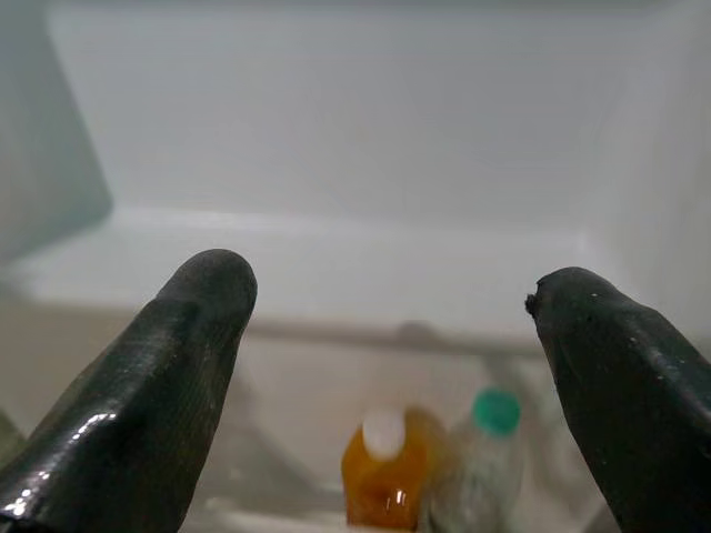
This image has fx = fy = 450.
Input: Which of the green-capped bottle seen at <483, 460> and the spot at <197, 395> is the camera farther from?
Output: The more distant is the green-capped bottle seen at <483, 460>.
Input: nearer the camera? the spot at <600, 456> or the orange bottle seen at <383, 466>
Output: The spot at <600, 456> sits closer.
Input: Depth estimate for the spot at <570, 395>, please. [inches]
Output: The spot at <570, 395> sits about 3.3 inches away.
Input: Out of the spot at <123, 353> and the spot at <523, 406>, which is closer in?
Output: The spot at <123, 353> is in front.
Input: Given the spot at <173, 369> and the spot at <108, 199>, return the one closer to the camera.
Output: The closer one is the spot at <173, 369>.
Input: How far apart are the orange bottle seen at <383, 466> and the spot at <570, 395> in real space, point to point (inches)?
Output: About 9.6 inches, straight-line.
